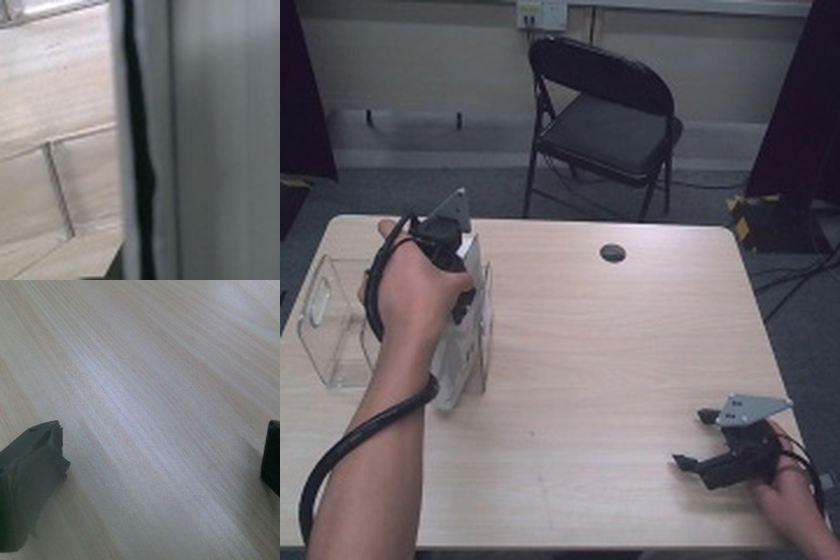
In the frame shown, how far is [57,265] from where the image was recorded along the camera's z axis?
0.945 feet

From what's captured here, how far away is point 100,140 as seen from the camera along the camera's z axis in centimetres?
27.6

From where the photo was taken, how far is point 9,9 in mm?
278

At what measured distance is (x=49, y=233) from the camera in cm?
28.7

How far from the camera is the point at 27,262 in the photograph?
11.44 inches

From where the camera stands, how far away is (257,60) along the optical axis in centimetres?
5.1

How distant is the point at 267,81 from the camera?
51mm

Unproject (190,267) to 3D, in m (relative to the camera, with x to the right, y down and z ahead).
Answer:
(0.005, 0.012, 0.055)

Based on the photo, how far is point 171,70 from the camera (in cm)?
5.3

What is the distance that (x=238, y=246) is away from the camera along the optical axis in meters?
0.05
